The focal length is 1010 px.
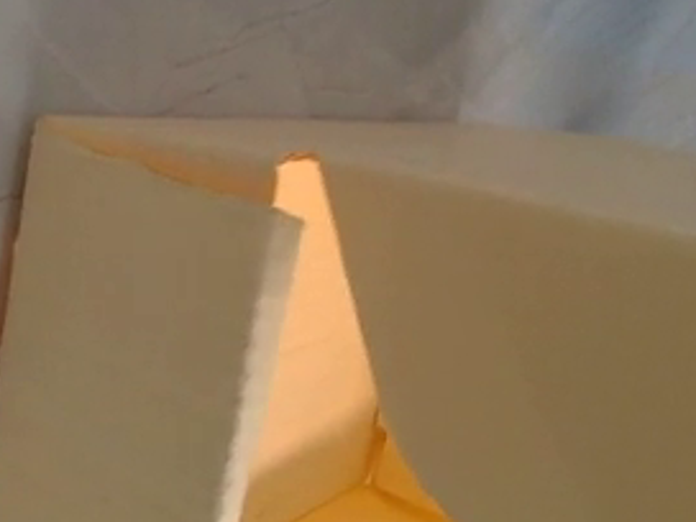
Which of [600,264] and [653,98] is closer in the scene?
[600,264]

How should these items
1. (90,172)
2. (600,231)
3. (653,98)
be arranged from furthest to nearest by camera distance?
(653,98) > (90,172) > (600,231)

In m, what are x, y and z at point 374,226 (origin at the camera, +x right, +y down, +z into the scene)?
(0.003, -0.004, 0.119)

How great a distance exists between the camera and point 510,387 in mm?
113

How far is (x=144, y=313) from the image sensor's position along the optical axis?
0.123 m

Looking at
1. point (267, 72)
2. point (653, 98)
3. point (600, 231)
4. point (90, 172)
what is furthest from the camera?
point (653, 98)

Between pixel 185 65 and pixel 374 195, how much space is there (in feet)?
0.174

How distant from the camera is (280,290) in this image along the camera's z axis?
4.57 inches

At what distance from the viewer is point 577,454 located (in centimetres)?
11.0

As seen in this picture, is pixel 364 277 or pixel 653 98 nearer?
pixel 364 277

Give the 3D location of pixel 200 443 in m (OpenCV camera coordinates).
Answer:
(-0.018, 0.022, 0.122)

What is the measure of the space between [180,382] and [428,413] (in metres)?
0.030

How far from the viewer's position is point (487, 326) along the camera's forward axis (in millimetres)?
113

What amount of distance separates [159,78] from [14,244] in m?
0.035

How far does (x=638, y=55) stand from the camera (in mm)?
390

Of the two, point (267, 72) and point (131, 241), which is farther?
point (267, 72)

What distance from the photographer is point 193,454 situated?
122 millimetres

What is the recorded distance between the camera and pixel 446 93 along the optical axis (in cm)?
24.9

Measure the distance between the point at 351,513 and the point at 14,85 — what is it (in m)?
0.168

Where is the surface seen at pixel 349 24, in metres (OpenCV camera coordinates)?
(0.000, -0.046, 0.198)

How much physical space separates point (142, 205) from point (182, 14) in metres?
0.043

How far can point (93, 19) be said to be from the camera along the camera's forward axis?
0.135 metres
